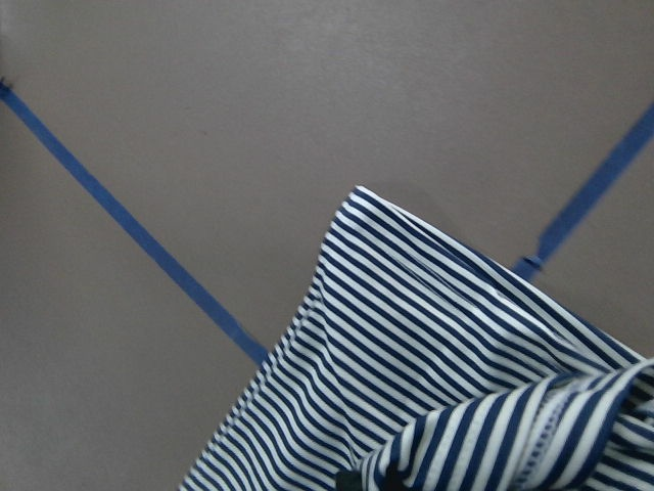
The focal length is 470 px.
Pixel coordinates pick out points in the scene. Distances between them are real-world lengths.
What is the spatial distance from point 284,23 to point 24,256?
0.737 feet

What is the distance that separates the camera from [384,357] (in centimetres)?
22.5

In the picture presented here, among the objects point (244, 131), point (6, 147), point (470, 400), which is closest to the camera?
point (470, 400)

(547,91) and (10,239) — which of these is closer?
(547,91)

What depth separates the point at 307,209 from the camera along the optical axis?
10.06 inches

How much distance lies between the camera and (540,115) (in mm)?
227

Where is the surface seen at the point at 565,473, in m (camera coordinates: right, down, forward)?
(0.092, 0.088, 0.182)

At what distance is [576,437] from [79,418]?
0.267 metres

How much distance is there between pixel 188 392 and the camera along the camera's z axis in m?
0.264

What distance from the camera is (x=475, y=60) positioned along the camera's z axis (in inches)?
9.39

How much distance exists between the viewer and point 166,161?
0.287m

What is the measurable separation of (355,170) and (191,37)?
13.9 cm

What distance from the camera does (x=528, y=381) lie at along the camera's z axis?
0.677 ft

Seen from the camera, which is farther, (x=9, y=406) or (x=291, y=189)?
(x=9, y=406)

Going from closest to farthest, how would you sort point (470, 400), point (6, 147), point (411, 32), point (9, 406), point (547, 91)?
point (470, 400) < point (547, 91) < point (411, 32) < point (9, 406) < point (6, 147)

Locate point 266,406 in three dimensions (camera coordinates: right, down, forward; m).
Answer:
(-0.032, 0.085, 0.247)

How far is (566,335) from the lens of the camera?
0.204 m

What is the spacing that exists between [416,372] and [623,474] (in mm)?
90

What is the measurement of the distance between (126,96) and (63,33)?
76 mm

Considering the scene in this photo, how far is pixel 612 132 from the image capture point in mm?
217

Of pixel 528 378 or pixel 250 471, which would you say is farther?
pixel 250 471

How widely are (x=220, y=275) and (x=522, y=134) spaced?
0.174m

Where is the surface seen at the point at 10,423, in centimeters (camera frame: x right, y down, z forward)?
(-20.1, 11.4, 29.8)
